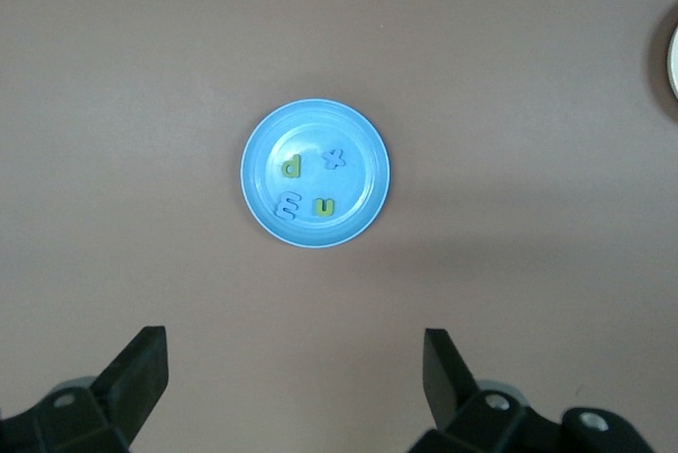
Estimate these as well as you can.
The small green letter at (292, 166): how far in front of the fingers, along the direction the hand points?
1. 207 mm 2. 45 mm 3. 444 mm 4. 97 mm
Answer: 3
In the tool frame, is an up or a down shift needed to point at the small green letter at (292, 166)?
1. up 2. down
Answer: 1
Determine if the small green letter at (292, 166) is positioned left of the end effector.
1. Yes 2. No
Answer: 1
